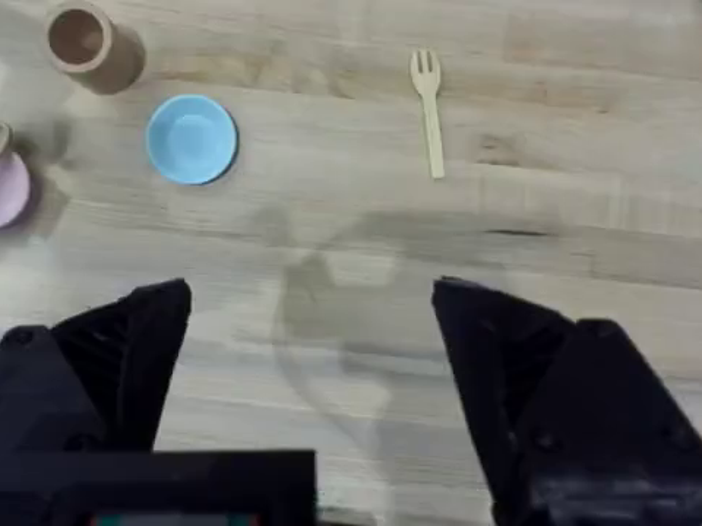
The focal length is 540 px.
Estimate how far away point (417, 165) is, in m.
0.48
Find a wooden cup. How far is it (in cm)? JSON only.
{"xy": [89, 46], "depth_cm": 46.1}
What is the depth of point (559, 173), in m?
0.48
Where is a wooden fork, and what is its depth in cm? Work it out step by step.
Position in the image: (429, 105)
Edge pixels: (424, 48), (428, 168)
Span in pixels = sqrt((428 - 424)**2 + (168 - 48)**2) = 120 px
True span ~ 10.7 cm
Distance = focal length * true span / span in pixels = 540 * 10.7 / 120 = 48.1 cm
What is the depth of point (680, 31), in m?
0.48
